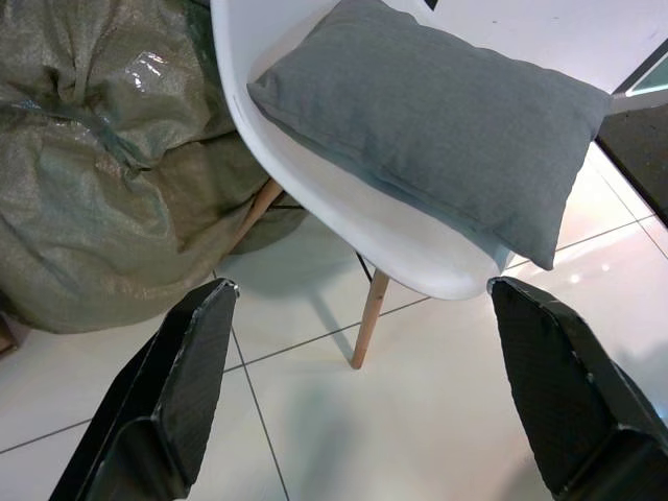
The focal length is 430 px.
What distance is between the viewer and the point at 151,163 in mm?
541

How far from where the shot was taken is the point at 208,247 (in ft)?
2.25

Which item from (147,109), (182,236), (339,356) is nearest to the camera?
(147,109)

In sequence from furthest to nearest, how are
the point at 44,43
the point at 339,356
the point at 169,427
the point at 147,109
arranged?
the point at 339,356 → the point at 147,109 → the point at 44,43 → the point at 169,427

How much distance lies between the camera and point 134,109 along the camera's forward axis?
0.49 meters

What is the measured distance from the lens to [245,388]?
818mm

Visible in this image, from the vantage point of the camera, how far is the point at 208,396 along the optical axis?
0.298 feet

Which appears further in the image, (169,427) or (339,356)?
(339,356)

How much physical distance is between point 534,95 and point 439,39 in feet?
0.48

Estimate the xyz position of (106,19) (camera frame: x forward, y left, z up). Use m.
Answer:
(0.441, 0.242, 0.242)

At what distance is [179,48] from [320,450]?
0.70 metres

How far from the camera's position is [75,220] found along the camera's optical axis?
0.55 metres

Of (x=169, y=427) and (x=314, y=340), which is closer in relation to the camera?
(x=169, y=427)

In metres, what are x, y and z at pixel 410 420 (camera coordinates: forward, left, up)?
(0.851, -0.145, -0.339)

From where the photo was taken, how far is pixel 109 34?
0.45 metres

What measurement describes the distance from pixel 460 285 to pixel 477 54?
30.0 cm

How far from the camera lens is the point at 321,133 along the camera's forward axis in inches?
21.14

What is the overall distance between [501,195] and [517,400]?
42.3 centimetres

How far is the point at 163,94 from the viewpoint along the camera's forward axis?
484 millimetres

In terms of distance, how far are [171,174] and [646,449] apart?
624mm

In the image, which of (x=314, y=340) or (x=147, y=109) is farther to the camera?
(x=314, y=340)

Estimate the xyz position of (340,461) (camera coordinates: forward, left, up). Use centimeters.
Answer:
(79.2, -0.4, -39.5)

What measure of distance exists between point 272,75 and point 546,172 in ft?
1.14
